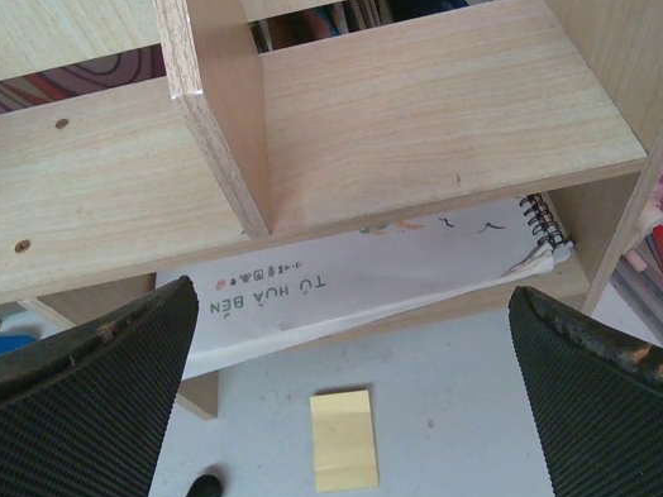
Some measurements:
distance between the spot at [553, 439] and the spot at [180, 171] (inches): 9.1
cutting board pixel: Can't see any cutting board.
shelf board in view: Yes.
measured distance the spiral notebook at [372, 287] to the spot at [399, 92] (inches): 5.2
